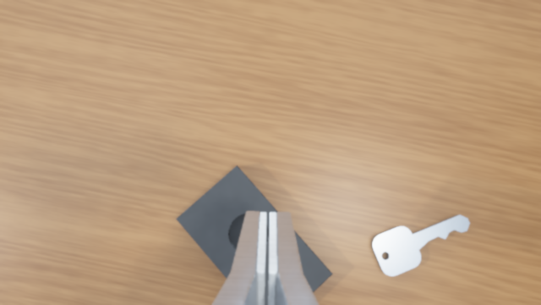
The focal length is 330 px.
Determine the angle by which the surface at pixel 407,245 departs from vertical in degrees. 90
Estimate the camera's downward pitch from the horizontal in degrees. 83
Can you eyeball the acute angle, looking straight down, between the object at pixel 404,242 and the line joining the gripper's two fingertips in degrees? 23
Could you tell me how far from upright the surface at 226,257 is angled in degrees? 90
